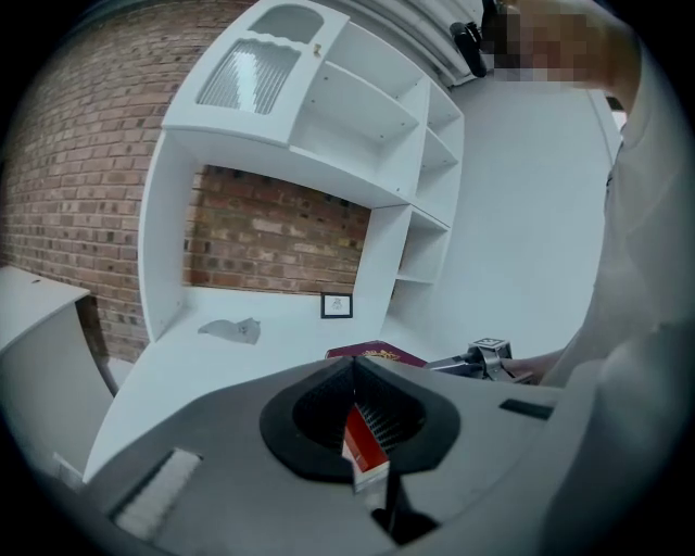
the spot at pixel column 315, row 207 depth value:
656 millimetres
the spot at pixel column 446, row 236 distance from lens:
660 millimetres
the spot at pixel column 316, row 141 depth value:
517 millimetres
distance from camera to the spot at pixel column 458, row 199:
907 millimetres
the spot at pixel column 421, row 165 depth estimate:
721 millimetres
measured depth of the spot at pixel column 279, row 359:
380 millimetres
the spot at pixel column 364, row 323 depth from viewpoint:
671 millimetres
